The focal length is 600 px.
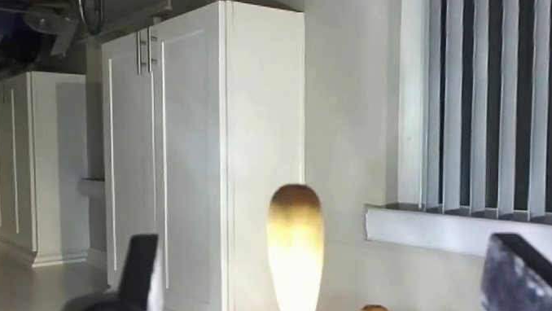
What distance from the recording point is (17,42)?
10.701ft

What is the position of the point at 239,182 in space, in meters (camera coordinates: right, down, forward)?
(-0.121, 0.090, 1.957)

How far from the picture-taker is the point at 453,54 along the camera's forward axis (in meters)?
1.636

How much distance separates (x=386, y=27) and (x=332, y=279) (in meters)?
0.825

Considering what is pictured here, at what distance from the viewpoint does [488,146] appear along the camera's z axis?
158.6 cm

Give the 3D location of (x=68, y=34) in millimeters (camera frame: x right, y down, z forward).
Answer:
(-1101, -642, 3135)

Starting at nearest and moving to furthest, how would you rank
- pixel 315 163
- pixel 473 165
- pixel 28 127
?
pixel 473 165 < pixel 315 163 < pixel 28 127

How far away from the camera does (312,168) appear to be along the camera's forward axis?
205.9cm

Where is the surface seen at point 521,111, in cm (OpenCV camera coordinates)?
(58.3, -10.1, 151.5)

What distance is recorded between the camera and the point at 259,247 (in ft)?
6.569

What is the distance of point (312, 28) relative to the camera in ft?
6.635

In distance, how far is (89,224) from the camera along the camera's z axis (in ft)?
10.600

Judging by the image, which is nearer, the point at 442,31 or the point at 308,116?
the point at 442,31

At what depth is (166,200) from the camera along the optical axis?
2.238 metres

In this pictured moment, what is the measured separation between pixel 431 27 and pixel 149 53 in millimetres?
1087

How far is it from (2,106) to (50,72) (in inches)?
15.60

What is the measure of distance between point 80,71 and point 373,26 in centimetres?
204.6

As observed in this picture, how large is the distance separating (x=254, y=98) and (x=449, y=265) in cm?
78.9

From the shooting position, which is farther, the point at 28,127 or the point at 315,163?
the point at 28,127

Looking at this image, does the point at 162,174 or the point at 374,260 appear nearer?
the point at 374,260

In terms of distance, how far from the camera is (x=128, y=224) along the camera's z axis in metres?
2.512

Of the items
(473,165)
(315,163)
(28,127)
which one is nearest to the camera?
(473,165)

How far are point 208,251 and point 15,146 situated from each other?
5.656 ft
